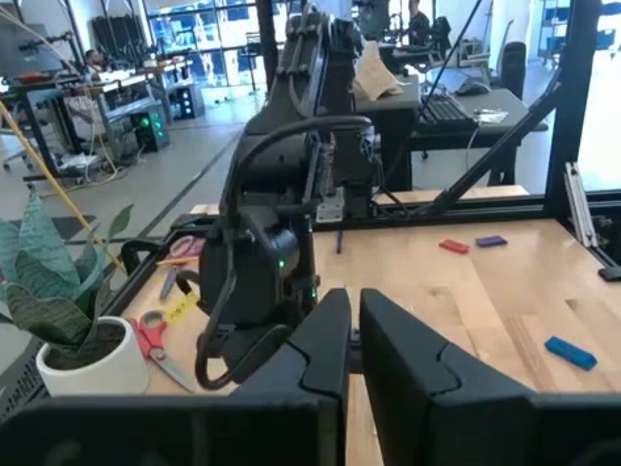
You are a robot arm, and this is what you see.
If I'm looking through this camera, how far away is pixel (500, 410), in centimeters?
4.1 centimeters

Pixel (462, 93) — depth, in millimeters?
1512 millimeters

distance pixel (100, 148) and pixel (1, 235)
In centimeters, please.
437.4 centimeters

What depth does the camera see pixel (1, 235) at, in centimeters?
44.9 centimeters

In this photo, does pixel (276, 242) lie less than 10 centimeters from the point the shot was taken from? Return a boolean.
false

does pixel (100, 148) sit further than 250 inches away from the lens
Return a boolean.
false

